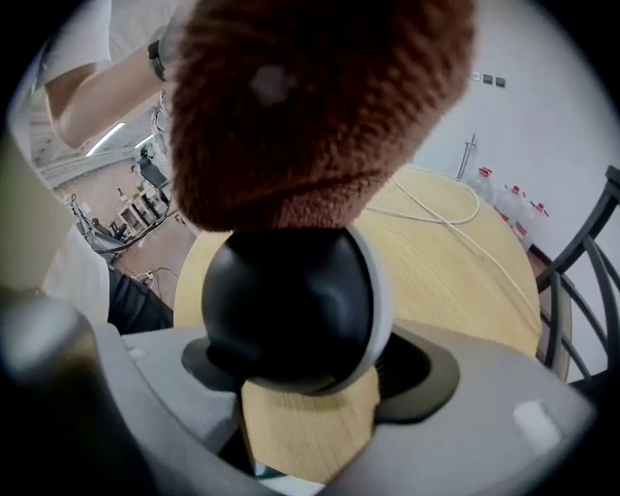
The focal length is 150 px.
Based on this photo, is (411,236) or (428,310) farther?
(411,236)

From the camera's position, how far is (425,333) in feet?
0.244

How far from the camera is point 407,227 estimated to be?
18.5 cm

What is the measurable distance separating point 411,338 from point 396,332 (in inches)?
0.46

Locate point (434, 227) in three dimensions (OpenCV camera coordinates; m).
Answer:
(0.178, -0.026, 0.175)

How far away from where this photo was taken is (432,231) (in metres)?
0.171

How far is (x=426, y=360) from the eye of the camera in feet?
0.182

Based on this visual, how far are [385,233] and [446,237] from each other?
9.0 cm

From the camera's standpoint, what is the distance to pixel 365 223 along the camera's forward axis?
7.98 inches

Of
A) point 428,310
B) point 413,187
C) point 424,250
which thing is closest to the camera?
point 428,310

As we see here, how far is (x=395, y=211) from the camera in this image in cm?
21.1

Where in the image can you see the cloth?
(310, 108)

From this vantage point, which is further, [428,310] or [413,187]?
[413,187]

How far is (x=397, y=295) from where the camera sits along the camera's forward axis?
0.415 feet

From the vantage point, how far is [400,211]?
209mm

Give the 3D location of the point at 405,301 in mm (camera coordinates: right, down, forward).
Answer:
(89, 54, 121)

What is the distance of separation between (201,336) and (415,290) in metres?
0.185

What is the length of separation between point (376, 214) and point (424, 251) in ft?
0.293
